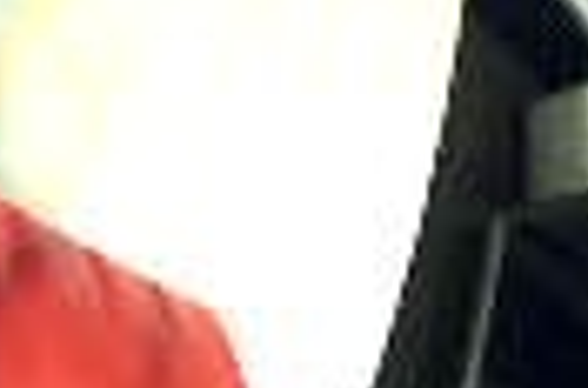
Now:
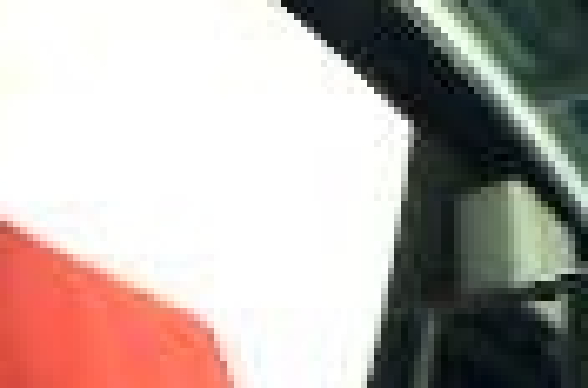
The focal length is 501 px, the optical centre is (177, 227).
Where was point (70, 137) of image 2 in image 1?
out of view
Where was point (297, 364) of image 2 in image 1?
[327, 188]
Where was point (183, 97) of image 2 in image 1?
out of view
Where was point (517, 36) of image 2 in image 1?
out of view
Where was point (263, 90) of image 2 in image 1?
out of view
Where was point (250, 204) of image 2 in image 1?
out of view
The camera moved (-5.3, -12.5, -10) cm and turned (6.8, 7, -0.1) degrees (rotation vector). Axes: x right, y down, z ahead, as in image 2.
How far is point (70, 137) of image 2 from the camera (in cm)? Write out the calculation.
Match in image 1: out of view, so can't triangulate
Depth by eye ~ 44.3 cm
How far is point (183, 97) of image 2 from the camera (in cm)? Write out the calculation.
Match in image 1: out of view, so can't triangulate
Depth by eye ~ 52.3 cm
